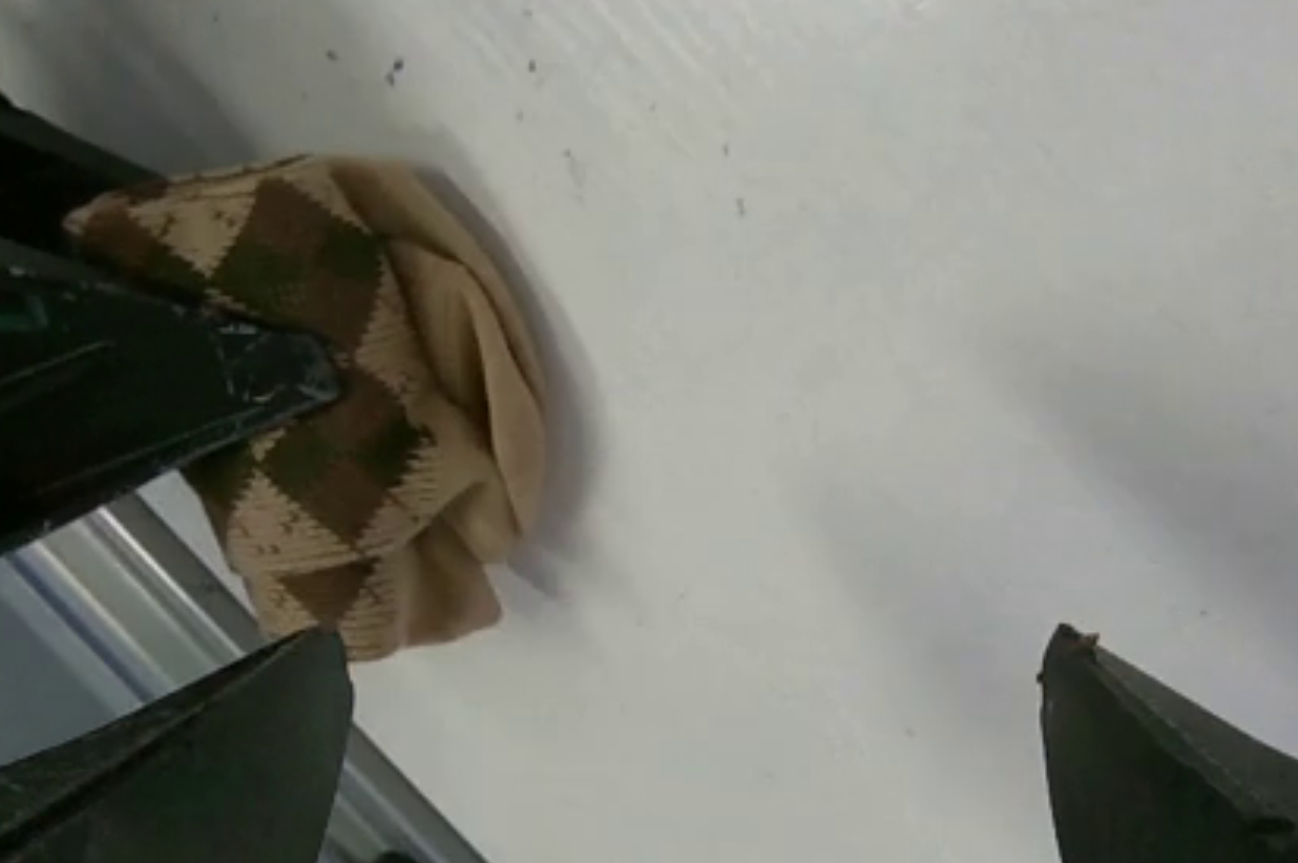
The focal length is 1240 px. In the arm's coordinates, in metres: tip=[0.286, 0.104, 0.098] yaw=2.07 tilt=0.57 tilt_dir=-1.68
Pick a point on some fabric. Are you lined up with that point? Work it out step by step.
Fabric: at (363, 521)
Going straight down, the gripper lands at: (946, 373)
Offset right in the picture ~ -0.098 m
Offset up in the picture ~ -0.034 m
Picture right, in the arm's axes = (cos(yaw), sin(yaw)) = (cos(2.07), sin(2.07)) = (-0.479, 0.878)
Picture up, in the arm's axes = (-sin(yaw), cos(yaw)) = (-0.878, -0.479)
Move = offset right * picture right + offset up * picture up = -0.098 * (-0.479, 0.878) + (-0.034) * (-0.878, -0.479) = (0.077, -0.070) m
Target = tip + move = (0.286, 0.104) + (0.077, -0.070) = (0.363, 0.034) m
Distance to move = sqrt(0.077**2 + (-0.070)**2) = 0.104 m
Lined up (within 0.02 m)? 0.104 >= 0.02, so no
